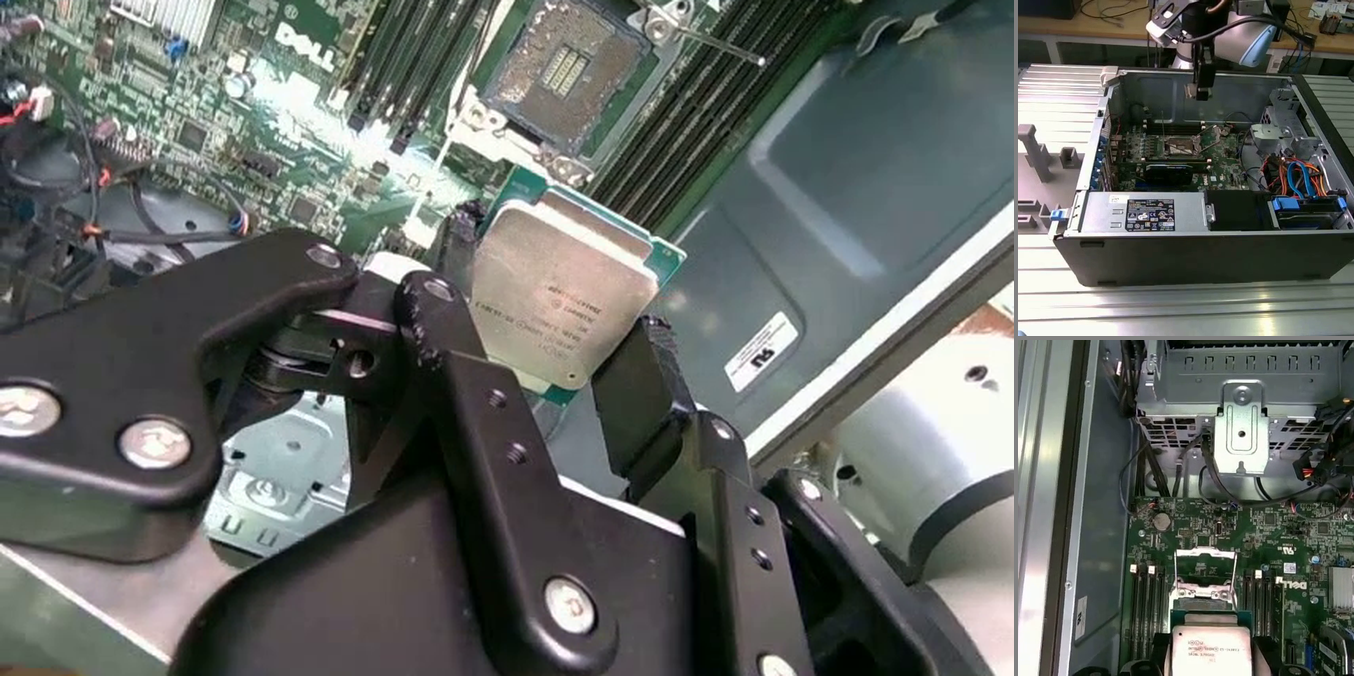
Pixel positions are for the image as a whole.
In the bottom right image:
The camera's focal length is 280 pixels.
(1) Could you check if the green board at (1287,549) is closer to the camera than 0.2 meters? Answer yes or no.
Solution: No
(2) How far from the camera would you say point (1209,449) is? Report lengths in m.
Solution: 0.260 meters
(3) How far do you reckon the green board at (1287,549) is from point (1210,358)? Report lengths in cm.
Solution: 21.4 centimeters
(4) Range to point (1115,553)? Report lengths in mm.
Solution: 291 millimeters
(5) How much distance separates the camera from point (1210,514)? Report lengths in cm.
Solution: 32.2 centimeters
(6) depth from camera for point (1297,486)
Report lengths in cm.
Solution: 33.4 centimeters
